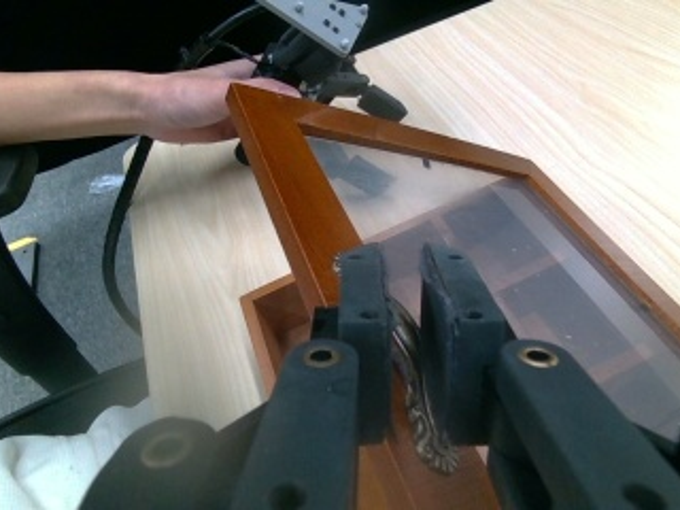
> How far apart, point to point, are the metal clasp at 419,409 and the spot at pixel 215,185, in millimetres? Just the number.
369
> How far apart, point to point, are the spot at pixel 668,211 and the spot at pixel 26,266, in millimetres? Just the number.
1579
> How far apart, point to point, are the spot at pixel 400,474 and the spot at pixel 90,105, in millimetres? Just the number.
363
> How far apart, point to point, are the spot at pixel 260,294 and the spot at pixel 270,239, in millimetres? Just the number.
106
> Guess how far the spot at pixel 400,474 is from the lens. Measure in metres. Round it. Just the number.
0.09
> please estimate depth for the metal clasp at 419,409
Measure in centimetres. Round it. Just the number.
10
